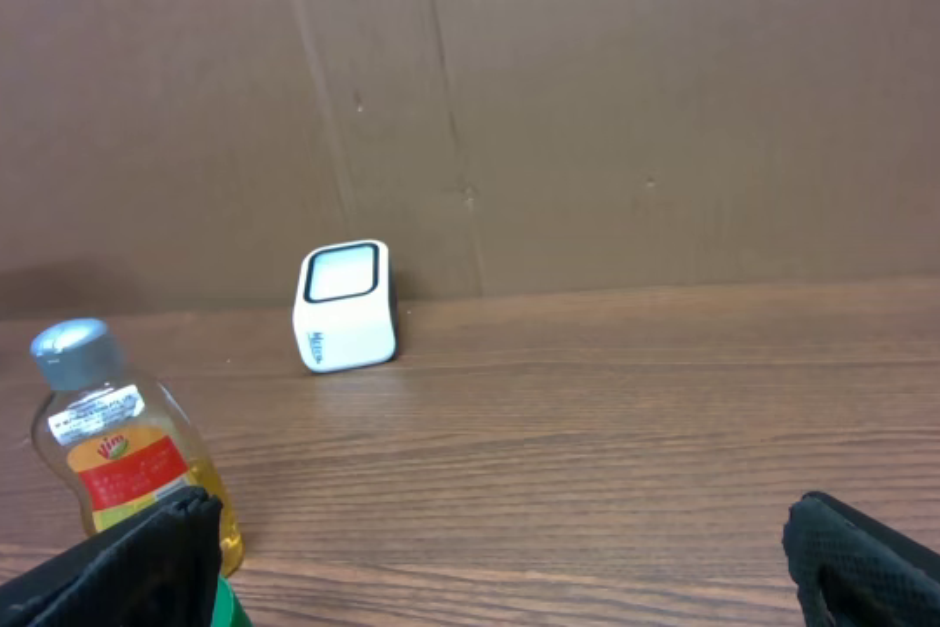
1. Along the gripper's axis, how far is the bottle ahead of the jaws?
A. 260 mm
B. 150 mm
B
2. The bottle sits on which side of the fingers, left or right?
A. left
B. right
A
